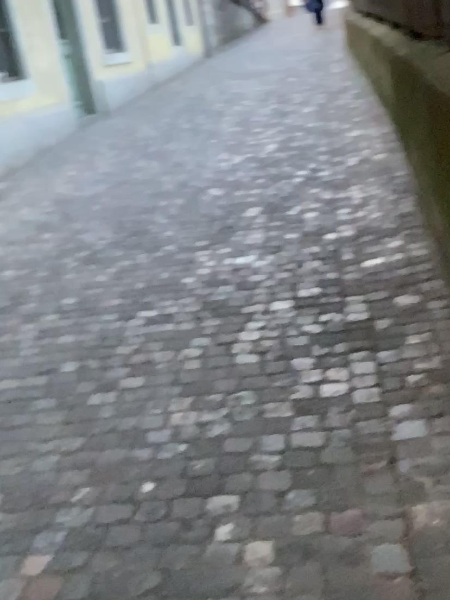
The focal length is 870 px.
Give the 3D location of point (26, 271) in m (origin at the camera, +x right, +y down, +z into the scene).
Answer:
(-1.09, -0.16, 4.76)

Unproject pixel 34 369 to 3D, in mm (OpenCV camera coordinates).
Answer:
(-760, 277, 3470)

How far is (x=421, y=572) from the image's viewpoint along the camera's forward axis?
2.00 meters

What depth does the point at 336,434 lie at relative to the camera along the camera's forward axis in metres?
2.65

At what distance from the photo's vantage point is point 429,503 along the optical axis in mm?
2232

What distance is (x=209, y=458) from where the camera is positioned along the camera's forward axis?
104 inches

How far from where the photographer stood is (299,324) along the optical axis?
347 centimetres

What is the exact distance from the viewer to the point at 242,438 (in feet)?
8.94

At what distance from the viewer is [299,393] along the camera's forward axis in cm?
294

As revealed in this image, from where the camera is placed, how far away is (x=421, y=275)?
3687 mm

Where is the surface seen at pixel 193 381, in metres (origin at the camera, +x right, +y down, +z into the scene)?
(-0.11, 0.29, 3.15)

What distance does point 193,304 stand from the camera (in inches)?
153
